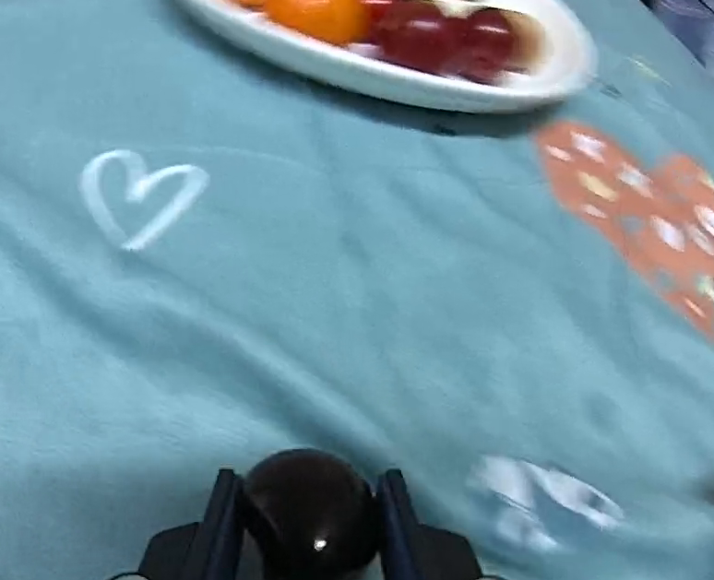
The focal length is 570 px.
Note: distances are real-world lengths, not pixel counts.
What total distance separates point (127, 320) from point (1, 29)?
18.7 centimetres

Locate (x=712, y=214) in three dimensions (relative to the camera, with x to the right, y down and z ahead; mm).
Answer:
(213, -49, 289)

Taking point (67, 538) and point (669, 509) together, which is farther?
point (669, 509)

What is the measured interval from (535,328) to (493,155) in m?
0.10

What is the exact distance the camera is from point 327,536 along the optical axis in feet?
0.32

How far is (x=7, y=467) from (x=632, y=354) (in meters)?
0.22

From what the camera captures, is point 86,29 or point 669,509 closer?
point 669,509

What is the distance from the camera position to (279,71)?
0.24 m

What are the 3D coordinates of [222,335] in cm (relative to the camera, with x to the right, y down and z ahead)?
(-3.9, 1.3, 16.2)

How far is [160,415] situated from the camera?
0.14 metres

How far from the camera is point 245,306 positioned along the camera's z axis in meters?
0.17

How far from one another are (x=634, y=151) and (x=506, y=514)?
24.4cm

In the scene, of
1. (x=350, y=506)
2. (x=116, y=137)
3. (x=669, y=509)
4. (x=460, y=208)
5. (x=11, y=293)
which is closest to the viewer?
(x=350, y=506)

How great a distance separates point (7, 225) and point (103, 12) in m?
0.14

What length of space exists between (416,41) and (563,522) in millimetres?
200

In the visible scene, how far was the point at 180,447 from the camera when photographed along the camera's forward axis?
0.14 m

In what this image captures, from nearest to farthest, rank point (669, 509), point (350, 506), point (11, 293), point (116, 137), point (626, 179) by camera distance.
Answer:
point (350, 506)
point (11, 293)
point (669, 509)
point (116, 137)
point (626, 179)

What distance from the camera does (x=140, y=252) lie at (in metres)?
0.17

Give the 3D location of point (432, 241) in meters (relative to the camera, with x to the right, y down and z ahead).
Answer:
(0.028, -0.018, 0.211)

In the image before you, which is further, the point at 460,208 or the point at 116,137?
the point at 460,208

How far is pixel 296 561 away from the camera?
0.312ft

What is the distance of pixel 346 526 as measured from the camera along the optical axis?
0.10 meters

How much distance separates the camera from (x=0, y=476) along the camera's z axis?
0.12 metres
